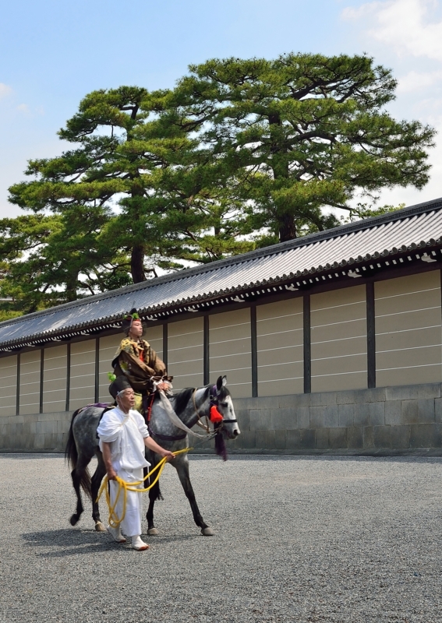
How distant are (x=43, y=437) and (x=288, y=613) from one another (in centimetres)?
2085

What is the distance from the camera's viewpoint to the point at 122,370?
8352mm

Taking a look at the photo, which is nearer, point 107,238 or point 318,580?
point 318,580

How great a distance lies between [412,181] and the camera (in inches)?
1051

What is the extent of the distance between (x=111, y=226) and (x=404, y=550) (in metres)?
25.9

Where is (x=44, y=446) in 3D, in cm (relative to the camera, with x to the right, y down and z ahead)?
(-528, 403, 2447)

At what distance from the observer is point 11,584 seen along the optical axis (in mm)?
5617

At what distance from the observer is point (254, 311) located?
18.4m

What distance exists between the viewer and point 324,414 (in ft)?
53.6

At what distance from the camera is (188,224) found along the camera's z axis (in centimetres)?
2916

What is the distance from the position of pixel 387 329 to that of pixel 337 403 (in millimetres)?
1783

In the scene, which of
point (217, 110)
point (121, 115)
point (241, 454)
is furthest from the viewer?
point (121, 115)

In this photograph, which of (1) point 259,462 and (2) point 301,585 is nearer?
(2) point 301,585

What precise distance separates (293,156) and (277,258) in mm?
7655

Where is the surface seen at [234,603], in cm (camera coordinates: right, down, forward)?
(8, 172, 482)

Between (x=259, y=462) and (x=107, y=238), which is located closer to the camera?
(x=259, y=462)

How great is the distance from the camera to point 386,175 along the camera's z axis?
26078 mm

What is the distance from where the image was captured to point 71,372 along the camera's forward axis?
79.0ft

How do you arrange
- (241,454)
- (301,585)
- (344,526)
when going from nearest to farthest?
(301,585), (344,526), (241,454)

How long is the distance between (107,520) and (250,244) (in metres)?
23.2

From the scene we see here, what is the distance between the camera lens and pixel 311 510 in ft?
26.8

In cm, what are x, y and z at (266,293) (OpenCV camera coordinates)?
(98, -38, 1770)

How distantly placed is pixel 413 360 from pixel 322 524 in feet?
27.2
